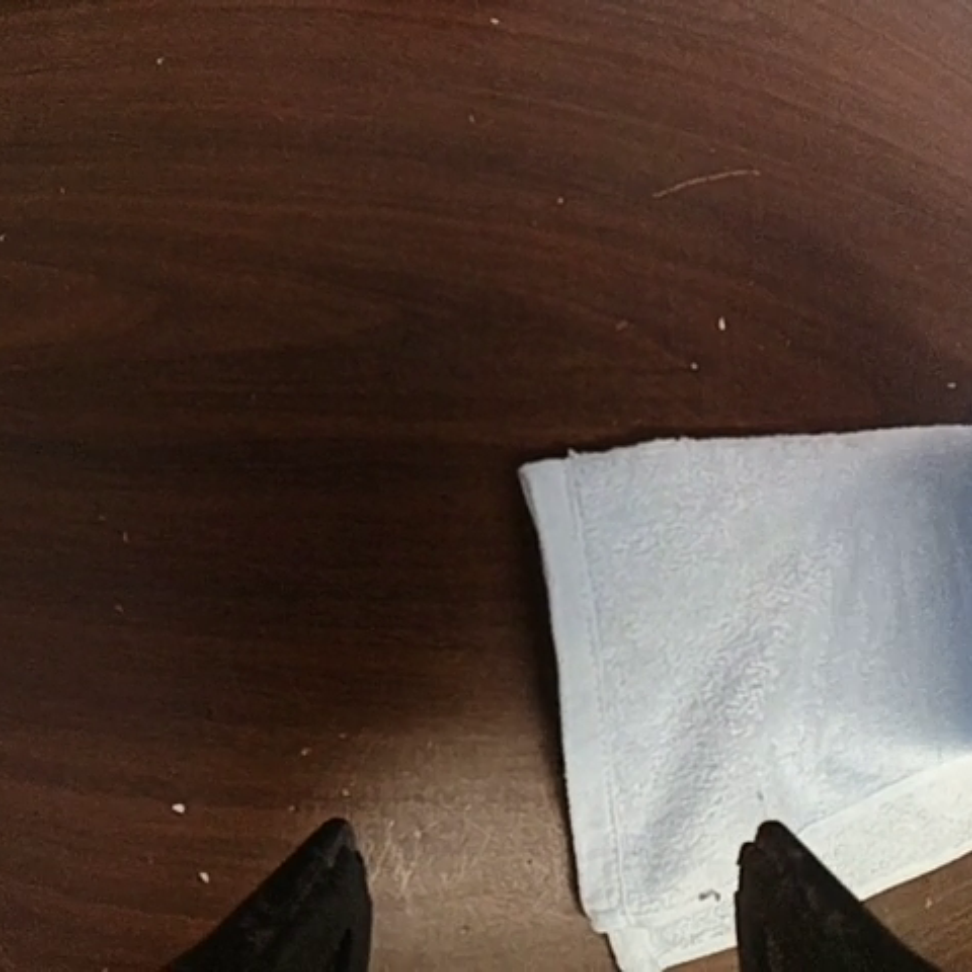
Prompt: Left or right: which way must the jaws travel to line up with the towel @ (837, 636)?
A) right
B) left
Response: A

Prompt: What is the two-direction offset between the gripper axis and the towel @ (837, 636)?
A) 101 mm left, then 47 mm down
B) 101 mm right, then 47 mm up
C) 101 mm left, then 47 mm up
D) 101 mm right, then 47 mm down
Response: D

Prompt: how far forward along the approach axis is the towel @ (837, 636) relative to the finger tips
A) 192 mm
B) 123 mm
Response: B

